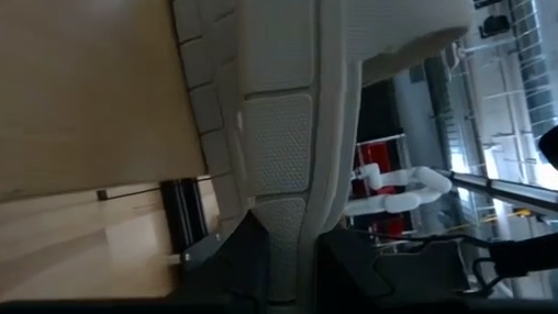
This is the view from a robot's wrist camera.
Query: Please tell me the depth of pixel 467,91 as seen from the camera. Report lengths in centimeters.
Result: ~421.1 cm
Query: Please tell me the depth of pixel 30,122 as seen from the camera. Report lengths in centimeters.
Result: ~8.9 cm
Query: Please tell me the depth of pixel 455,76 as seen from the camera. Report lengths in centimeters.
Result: ~427.4 cm
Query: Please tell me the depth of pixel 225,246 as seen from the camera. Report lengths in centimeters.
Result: ~7.8 cm
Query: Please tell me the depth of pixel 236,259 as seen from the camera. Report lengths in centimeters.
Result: ~7.2 cm
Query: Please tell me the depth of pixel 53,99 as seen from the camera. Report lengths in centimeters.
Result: ~9.8 cm
